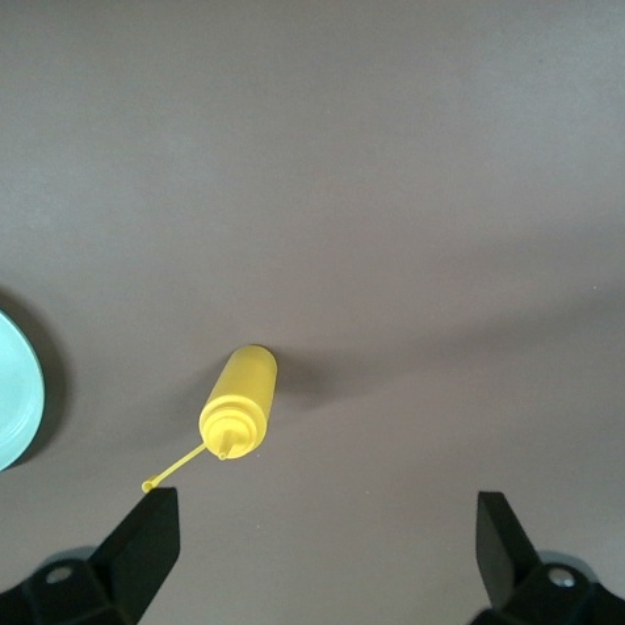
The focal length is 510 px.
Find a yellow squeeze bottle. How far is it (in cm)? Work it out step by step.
Location: (235, 412)
Endpoints: (200, 416), (250, 451)
Apparent size = sqrt((250 - 200)^2 + (451 - 416)^2) = 61 px
Real size: about 4.5 cm
Distance from the camera = focal length * real size / apparent size = 510 * 4.5 / 61 = 37.6 cm
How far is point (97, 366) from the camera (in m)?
0.484
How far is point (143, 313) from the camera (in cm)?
47.6
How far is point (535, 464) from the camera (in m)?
0.544
